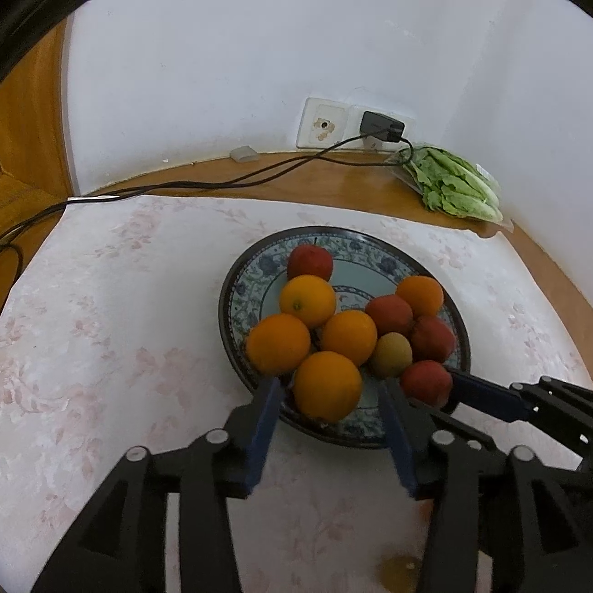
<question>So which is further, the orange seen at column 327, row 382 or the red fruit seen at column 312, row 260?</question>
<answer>The red fruit.</answer>
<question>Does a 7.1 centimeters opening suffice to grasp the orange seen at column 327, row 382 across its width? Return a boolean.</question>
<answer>True</answer>
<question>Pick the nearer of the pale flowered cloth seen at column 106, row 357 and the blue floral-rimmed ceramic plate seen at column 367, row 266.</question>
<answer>The pale flowered cloth.</answer>
